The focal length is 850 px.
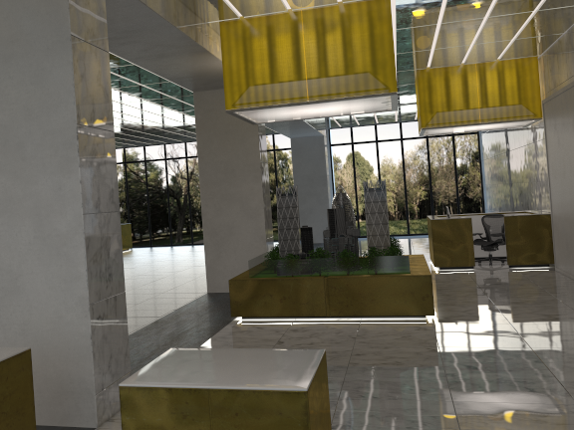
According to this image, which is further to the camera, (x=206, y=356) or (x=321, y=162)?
(x=321, y=162)

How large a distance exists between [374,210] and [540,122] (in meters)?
10.2

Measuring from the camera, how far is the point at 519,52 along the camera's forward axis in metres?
25.7

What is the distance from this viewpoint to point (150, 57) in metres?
16.9

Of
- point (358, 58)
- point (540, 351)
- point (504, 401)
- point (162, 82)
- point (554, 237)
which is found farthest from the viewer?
point (554, 237)

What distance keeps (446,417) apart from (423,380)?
1869 mm

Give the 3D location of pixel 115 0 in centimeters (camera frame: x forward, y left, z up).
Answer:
(1191, 234, 305)

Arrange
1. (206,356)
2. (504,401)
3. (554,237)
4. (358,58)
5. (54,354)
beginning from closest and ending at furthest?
1. (206,356)
2. (54,354)
3. (504,401)
4. (358,58)
5. (554,237)

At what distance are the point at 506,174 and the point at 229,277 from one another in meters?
17.4

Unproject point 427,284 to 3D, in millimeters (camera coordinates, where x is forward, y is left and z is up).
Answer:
(16976, -2388, -1247)

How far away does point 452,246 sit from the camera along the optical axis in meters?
27.1

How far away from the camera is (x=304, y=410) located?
5874mm

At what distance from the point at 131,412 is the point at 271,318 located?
38.4ft

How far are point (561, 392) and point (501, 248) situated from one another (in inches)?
772

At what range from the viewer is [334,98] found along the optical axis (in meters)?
16.7

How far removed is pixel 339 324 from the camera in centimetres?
1671

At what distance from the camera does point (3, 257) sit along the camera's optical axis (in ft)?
30.6

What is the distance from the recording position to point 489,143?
140 feet

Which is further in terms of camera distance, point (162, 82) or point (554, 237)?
point (554, 237)

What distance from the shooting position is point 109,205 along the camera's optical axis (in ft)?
33.2

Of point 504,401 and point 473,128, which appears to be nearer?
point 504,401

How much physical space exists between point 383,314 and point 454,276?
8671 mm

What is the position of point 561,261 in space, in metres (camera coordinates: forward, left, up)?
(25.07, -6.68, -1.17)
